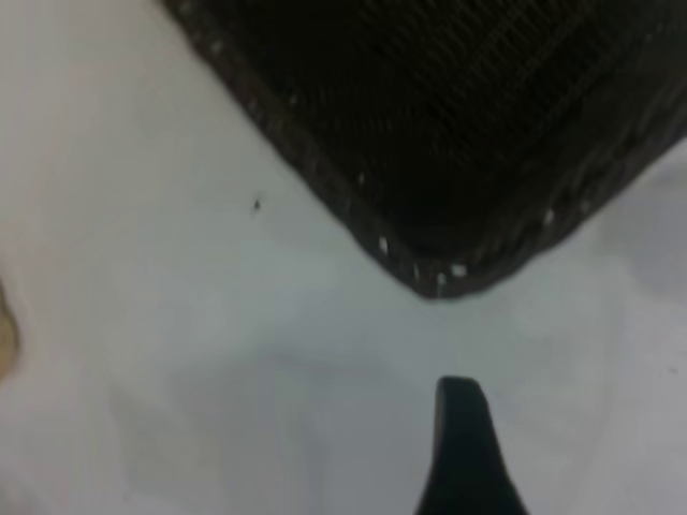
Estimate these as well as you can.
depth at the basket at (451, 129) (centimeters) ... 32
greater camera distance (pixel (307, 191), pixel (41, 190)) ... pixel (41, 190)
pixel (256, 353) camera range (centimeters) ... 41
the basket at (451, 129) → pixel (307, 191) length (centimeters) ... 9
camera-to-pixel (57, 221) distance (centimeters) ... 47
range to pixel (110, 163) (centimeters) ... 43
